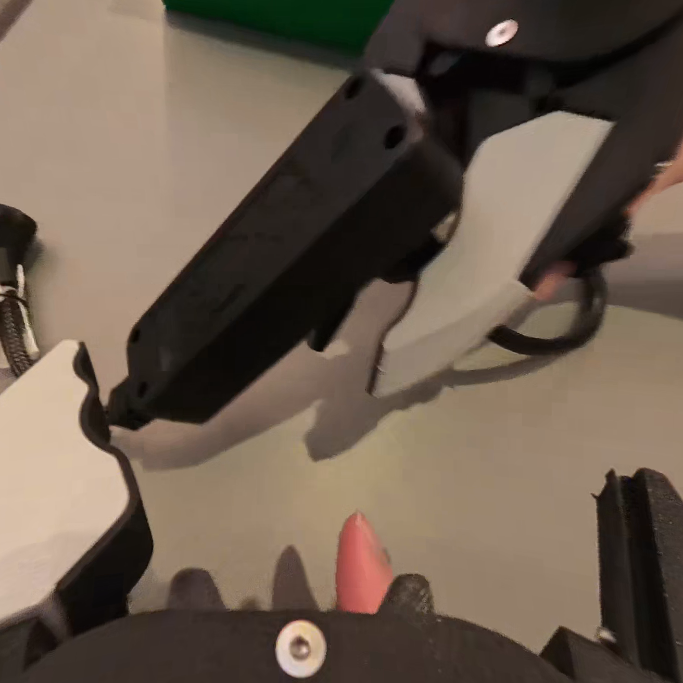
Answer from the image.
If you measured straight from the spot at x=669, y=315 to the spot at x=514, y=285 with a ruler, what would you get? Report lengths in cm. ~21.6 centimeters.
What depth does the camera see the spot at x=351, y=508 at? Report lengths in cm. ~19.3 centimeters.
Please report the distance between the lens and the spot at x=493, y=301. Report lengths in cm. ~11.6 centimeters.
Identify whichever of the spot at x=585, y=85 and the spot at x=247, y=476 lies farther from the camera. The spot at x=247, y=476.
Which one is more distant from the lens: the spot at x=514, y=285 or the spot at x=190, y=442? The spot at x=190, y=442.
